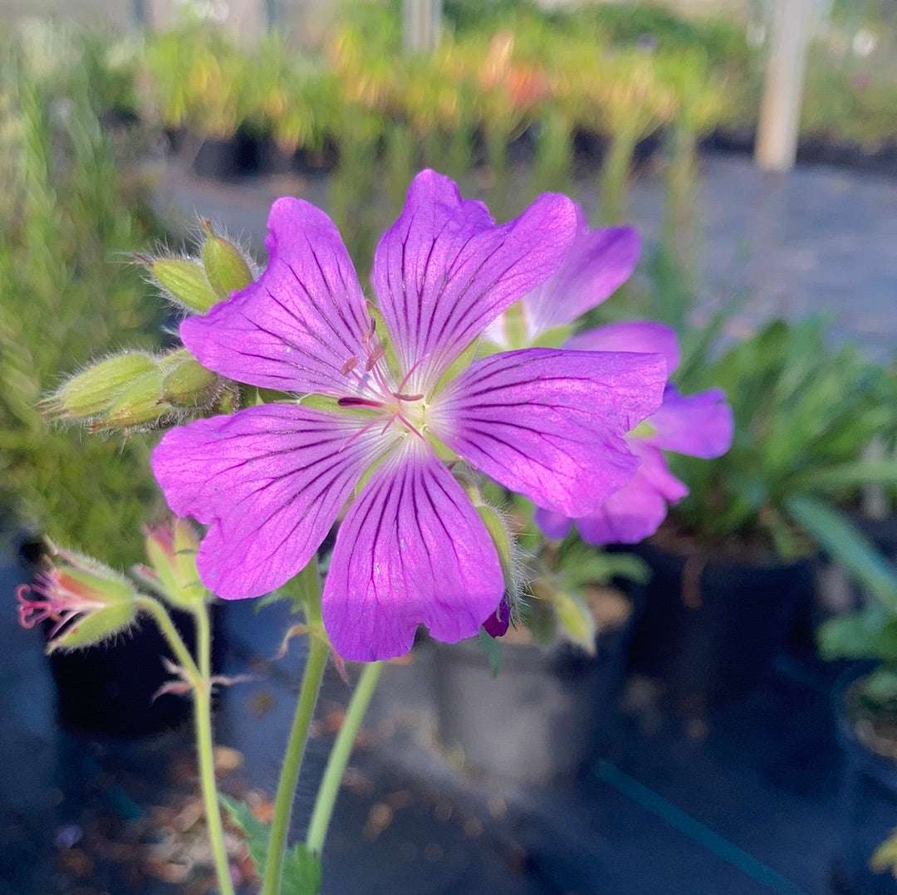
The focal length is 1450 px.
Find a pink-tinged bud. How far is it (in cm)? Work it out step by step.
Position in the image: (77, 602)
Opposite edges: (16, 599), (135, 604)
Apparent size = √((135 - 16)² + (604 - 599)²) = 119 px
Physical size ≈ 1.1 cm
Depth = focal length × physical size / apparent size = 1450 × 1.1 / 119 = 13.4 cm
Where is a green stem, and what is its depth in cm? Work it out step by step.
Position in the image: (340, 757)
Opposite edges: (309, 850), (373, 662)
Apparent size = √((373 - 309)² + (850 - 662)²) = 199 px
Physical size ≈ 1.9 cm
Depth = focal length × physical size / apparent size = 1450 × 1.9 / 199 = 13.8 cm
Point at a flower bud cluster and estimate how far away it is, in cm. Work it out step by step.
Position in the image: (135, 391)
Opposite edges: (44, 405), (220, 379)
Apparent size = √((220 - 44)² + (405 - 379)²) = 178 px
Physical size ≈ 1.4 cm
Depth = focal length × physical size / apparent size = 1450 × 1.4 / 178 = 11.4 cm
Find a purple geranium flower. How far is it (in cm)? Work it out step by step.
Position in the image: (396, 415)
Opposite edges: (206, 584), (575, 228)
Apparent size = √((575 - 206)² + (584 - 228)²) = 513 px
Physical size ≈ 3.9 cm
Depth = focal length × physical size / apparent size = 1450 × 3.9 / 513 = 11.0 cm
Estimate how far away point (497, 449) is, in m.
0.109
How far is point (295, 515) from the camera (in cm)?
10.9
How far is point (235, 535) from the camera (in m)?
0.107
